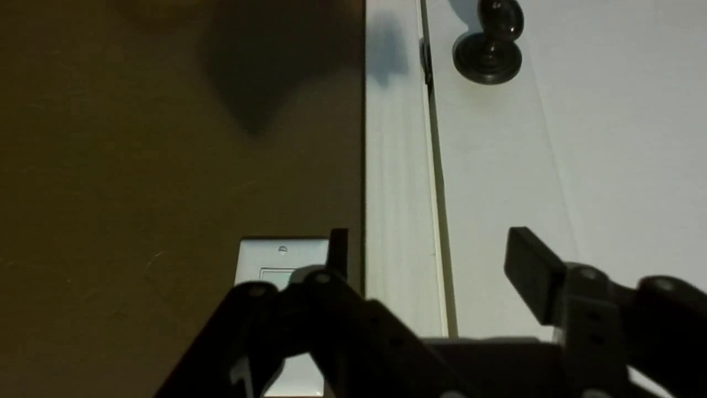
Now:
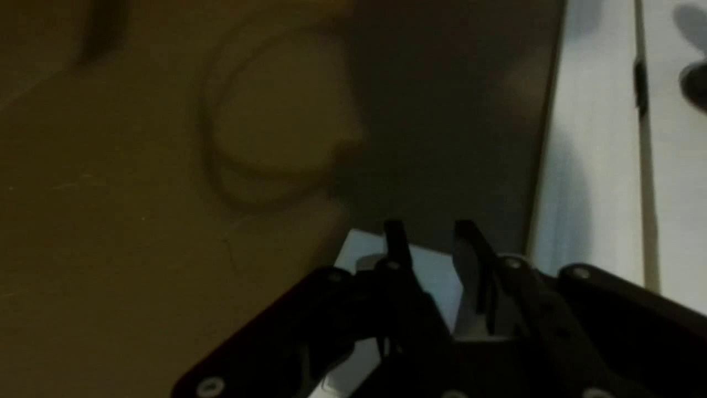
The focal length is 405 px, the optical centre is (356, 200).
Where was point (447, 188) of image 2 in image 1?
[304, 188]
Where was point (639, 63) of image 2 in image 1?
[424, 43]
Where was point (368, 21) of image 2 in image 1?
[204, 38]
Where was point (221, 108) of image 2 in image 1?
[98, 162]
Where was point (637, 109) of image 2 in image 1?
[426, 85]
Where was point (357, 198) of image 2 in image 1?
[240, 215]
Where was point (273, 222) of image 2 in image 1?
[180, 253]
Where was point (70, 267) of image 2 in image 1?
[24, 340]
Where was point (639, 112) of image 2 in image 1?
[428, 88]
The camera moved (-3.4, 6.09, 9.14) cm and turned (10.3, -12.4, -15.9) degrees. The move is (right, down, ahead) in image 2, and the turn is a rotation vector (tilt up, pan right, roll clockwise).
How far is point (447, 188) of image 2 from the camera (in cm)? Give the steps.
Same point in image 1: (304, 188)
Lens distortion: small
Corrected for the turn = (304, 188) rotated by (-10.3, 12.4, 15.9) degrees = (386, 259)
Shift in y = 259 - 188 = 71 px
Pixels from centre = 259 - 200 = 59 px
Depth = (focal length * move down - pixels from centre * move ahead) / shift = (405 * 6.09 - 59 * 9.14) / 71 = (2466.45 - 539.26) / 71 = 1927.19 / 71 = 27.1 cm
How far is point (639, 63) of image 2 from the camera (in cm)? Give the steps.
Same point in image 1: (424, 43)
Lens distortion: small
Corrected for the turn = (424, 43) rotated by (-10.3, 12.4, 15.9) degrees = (545, 150)
Shift in x = 545 - 639 = -94 px
Pixels from centre = 545 - 356 = 189 px
Depth = (focal length * move right - pixels from centre * move ahead) / shift = (405 * (-3.4) - 189 * 9.14) / (-94) = (-1377 - 1727.46) / (-94) = -3104.46 / (-94) = 33.0 cm
